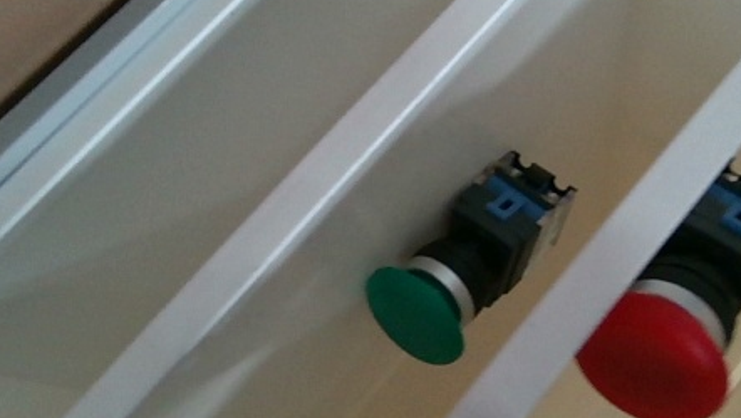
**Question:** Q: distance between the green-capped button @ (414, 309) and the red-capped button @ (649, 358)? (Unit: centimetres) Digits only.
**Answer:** 7.3

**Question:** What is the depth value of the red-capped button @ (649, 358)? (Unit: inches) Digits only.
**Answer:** 6.7

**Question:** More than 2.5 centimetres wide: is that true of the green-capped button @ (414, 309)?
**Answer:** yes

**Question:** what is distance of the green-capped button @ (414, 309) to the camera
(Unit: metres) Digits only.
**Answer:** 0.207

